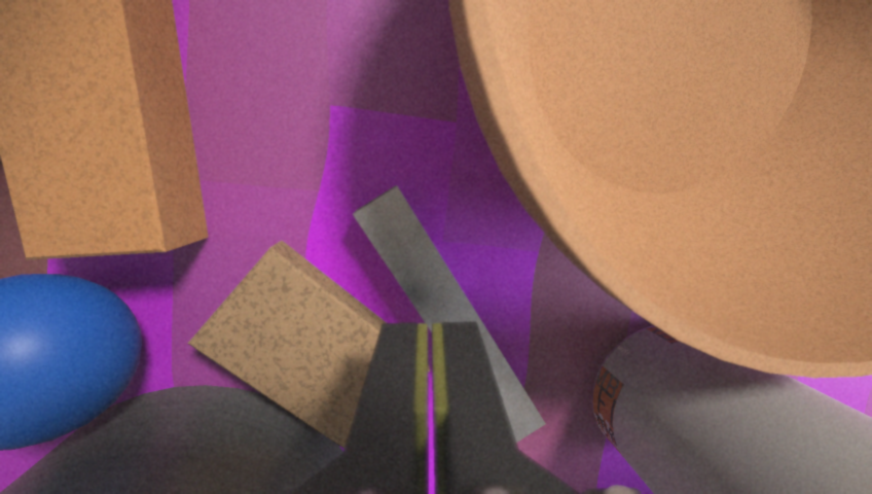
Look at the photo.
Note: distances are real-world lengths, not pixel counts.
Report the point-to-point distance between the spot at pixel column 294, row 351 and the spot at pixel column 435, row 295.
4.5 centimeters
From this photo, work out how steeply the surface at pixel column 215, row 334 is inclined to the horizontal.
0 degrees
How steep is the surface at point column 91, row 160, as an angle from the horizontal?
0 degrees
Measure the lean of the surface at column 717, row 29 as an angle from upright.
90 degrees
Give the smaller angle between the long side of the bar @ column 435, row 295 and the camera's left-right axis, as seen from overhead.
59 degrees
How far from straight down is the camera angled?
13 degrees
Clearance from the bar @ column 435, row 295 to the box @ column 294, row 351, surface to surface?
0.8 centimeters
